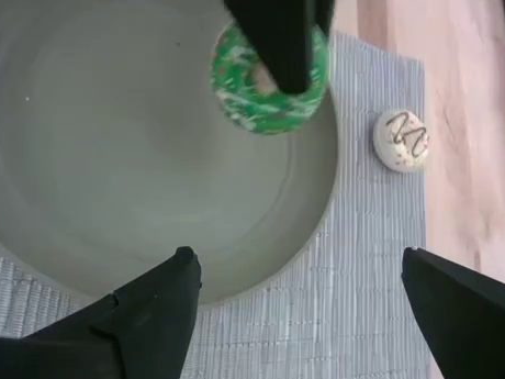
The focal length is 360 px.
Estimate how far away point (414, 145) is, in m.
0.266
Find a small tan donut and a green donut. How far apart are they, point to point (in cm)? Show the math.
Small tan donut: pixel (401, 133), depth ≈ 26.2 cm
Green donut: pixel (273, 113), depth ≈ 14.4 cm
Offset in the image plane ≈ 9.6 cm
Depth offset = 26.2 - 14.4 = 11.8 cm
Straight-line distance = √(offset in the image plane² + depth offset²) = √(9.6² + 11.8²) = 15.2 cm
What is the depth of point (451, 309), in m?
0.083
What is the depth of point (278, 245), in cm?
20.2
